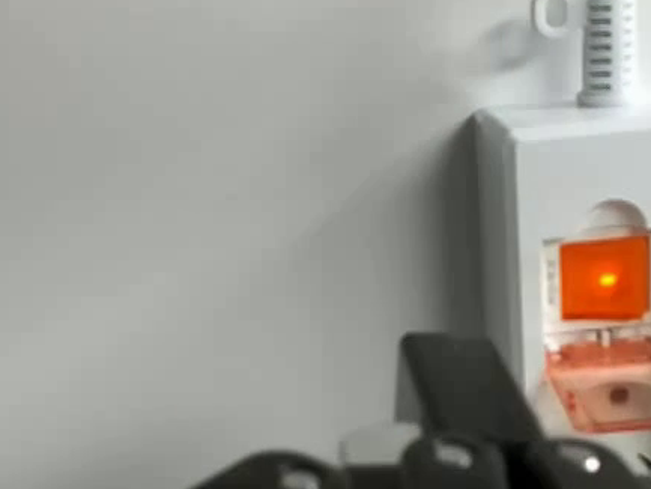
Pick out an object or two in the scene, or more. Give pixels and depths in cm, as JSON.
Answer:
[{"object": "white plastic adapter", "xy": [596, 157], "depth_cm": 27.0}]

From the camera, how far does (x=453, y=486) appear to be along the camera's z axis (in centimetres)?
12.2

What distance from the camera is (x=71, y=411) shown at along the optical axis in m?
0.32

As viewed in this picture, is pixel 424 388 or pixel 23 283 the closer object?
pixel 424 388

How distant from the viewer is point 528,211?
0.28 metres

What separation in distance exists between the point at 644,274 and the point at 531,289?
2.9 centimetres

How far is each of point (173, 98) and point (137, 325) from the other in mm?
67

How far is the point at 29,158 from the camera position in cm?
30.0

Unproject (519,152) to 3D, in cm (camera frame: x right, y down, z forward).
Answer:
(4.6, -2.2, 27.0)

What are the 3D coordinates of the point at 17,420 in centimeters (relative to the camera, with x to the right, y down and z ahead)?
(-9.2, 5.2, 32.2)

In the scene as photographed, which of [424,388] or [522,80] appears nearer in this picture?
[424,388]

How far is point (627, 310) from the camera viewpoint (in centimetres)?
28.8

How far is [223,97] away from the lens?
0.980 ft

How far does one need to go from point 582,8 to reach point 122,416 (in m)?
0.17

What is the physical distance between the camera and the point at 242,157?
304 mm

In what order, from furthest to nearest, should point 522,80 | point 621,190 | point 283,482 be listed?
point 522,80 → point 621,190 → point 283,482

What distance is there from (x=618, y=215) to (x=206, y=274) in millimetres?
113

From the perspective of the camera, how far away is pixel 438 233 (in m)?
0.31
